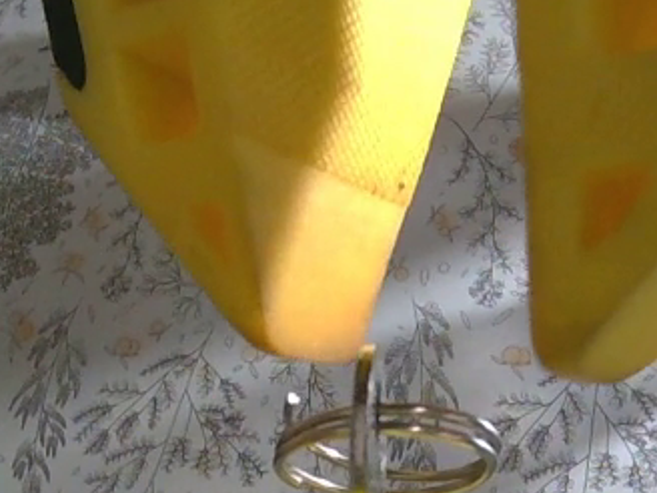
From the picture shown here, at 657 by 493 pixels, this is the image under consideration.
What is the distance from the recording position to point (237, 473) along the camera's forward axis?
36.8 cm

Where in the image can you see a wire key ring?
(381, 449)

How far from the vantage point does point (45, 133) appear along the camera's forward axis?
0.51 metres

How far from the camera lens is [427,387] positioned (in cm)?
37.6

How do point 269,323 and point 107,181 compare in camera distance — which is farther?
point 107,181

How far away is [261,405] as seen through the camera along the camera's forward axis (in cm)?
38.6

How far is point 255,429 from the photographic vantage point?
37.9 centimetres

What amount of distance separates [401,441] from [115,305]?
0.581 ft

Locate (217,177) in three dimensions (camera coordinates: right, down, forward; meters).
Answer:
(-0.010, -0.006, 0.074)

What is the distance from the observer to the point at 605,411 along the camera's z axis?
0.36 metres

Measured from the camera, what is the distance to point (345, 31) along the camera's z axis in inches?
3.35

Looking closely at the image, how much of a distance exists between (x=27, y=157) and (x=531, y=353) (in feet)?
1.09

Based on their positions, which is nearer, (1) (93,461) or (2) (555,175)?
(2) (555,175)

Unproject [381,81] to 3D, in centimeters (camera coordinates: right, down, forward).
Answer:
(0.6, -1.8, 9.0)

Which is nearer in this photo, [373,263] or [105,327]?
[373,263]

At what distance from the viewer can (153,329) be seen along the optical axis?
41.9 cm

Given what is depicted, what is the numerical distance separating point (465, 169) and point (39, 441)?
27.1 centimetres
